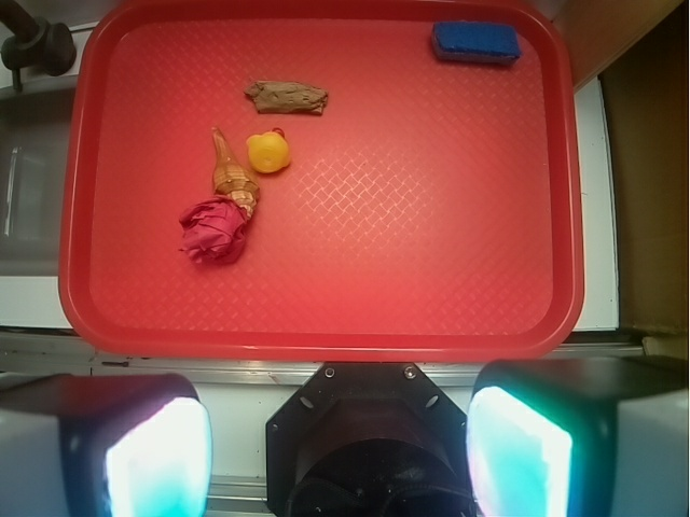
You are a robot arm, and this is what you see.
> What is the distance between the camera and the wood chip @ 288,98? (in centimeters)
28.7 cm
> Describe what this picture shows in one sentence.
A red tray seen from above holds a few small objects, with parts of a gripper visible at the bottom of the view.
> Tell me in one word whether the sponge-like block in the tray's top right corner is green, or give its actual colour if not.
Blue
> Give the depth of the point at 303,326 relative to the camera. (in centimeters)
28.1 cm
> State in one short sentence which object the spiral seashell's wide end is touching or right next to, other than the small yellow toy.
The shell's wide end is next to a crumpled pinkish-red object.
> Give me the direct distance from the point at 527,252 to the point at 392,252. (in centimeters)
11.1 cm
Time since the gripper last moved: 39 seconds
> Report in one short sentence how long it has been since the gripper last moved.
The gripper last moved 39 seconds ago.
